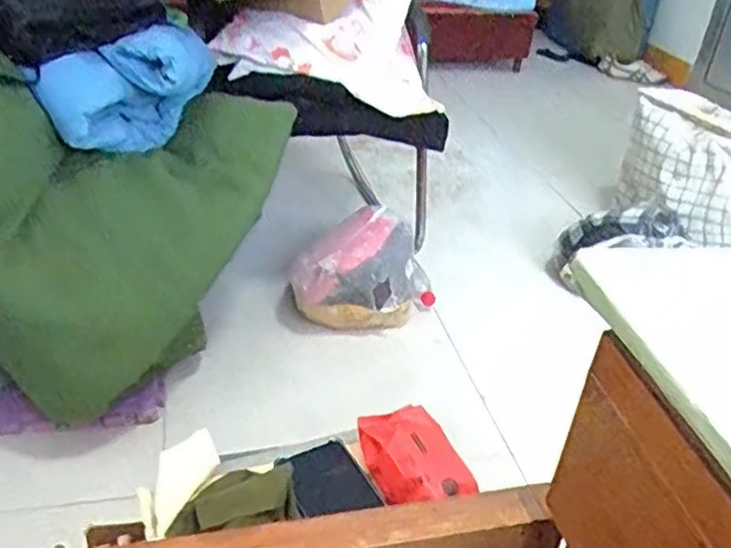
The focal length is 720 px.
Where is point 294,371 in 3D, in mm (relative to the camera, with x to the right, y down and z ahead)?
(-143, 195, 1438)

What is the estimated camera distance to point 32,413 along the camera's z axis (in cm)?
126.8

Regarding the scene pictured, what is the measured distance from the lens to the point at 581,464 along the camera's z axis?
0.432 metres

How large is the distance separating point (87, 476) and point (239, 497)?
59.6 cm

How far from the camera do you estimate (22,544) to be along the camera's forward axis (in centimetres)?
112.6

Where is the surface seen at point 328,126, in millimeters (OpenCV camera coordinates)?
(-77, -306, 1488)

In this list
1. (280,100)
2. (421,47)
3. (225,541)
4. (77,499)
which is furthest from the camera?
(421,47)

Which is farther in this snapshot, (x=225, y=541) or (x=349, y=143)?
(x=349, y=143)

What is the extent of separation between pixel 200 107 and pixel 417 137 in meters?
0.485

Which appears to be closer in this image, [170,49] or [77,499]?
[77,499]

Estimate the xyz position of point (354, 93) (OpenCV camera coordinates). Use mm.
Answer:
(-23, -367, 1458)

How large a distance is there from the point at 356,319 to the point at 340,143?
2.711 ft

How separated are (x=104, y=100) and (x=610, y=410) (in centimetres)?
112.3

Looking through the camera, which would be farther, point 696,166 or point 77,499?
point 696,166

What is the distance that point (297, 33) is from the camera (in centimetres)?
149.0

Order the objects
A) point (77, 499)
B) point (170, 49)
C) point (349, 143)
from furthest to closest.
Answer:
point (349, 143), point (170, 49), point (77, 499)

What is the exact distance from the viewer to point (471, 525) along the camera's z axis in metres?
0.480

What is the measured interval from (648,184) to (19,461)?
1.622 metres

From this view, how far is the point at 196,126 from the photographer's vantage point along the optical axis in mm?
1415

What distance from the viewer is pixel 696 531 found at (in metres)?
0.321

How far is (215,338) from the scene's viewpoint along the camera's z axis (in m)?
1.432

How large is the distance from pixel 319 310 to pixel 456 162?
43.60 inches

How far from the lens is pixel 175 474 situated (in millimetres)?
745
